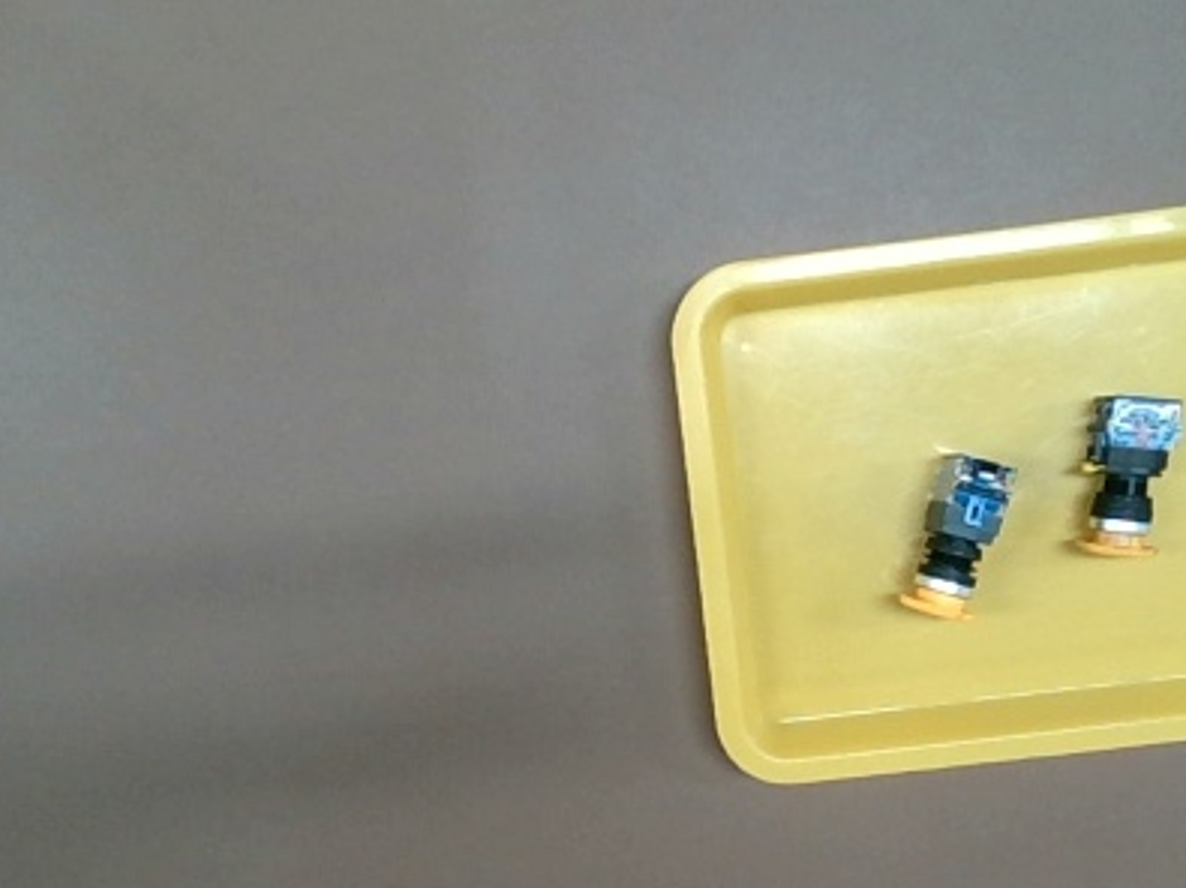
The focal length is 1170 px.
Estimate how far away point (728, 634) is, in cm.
59.2
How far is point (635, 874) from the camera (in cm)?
64.3
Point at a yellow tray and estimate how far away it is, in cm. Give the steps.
Position in the image: (833, 370)
Edges: (1012, 233), (1072, 751)
Apparent span = sqrt((1072 - 1012)**2 + (751 - 233)**2) = 521 px
Physical span ~ 26.3 cm
Depth = focal length * physical span / apparent span = 1170 * 26.3 / 521 = 59.1 cm
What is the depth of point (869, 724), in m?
0.617
